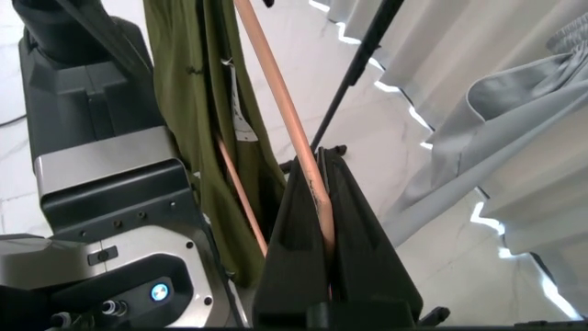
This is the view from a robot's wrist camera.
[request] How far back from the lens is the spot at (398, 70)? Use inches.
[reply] 60.7
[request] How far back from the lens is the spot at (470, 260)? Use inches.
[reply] 47.1
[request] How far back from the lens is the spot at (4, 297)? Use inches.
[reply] 8.9
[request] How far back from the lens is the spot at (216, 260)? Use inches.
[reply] 13.0
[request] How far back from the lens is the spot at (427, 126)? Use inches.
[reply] 60.2
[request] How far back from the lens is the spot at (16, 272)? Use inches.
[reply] 9.7
